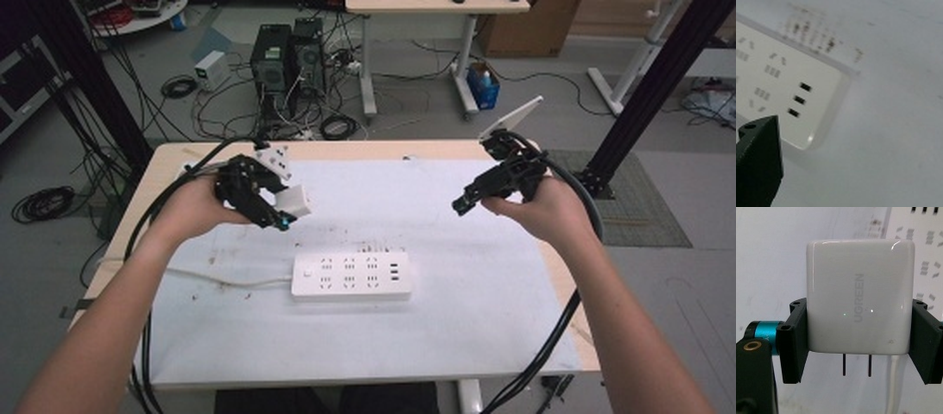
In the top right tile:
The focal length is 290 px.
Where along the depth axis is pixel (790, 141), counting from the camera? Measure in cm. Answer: It's about 28.2 centimetres away.
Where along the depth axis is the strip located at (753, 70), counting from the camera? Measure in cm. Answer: It's about 30.2 centimetres away.
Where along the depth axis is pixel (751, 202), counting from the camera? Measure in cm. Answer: It's about 7.8 centimetres away.
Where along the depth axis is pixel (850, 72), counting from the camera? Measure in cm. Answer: It's about 29.9 centimetres away.
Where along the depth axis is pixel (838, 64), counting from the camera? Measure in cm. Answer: It's about 30.4 centimetres away.
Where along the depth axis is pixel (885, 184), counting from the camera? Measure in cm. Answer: It's about 28.0 centimetres away.
